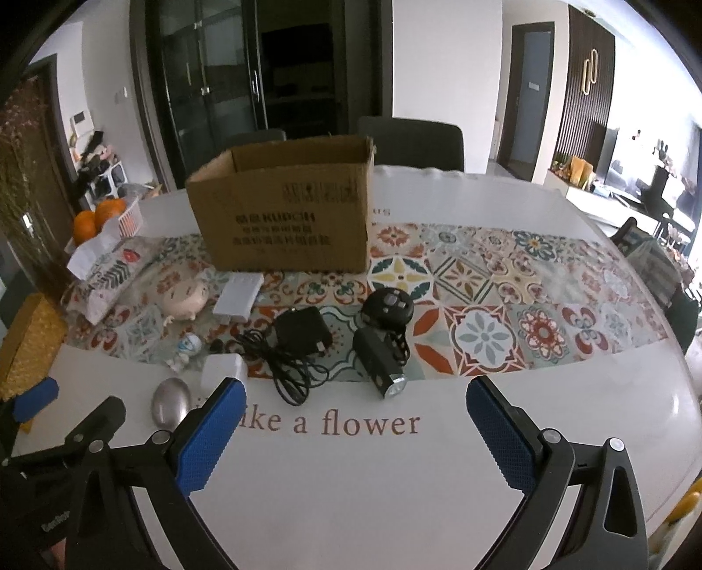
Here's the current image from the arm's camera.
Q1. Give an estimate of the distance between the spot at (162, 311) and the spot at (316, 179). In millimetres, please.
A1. About 292 millimetres, straight-line.

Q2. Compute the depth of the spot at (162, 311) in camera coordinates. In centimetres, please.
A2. About 32.8 centimetres.

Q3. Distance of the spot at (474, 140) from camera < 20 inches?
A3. No

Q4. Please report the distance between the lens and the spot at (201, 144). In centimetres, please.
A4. That's 135.8 centimetres.

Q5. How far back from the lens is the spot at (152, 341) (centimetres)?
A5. Depth: 29.2 centimetres.

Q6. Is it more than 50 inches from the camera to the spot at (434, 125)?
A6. No

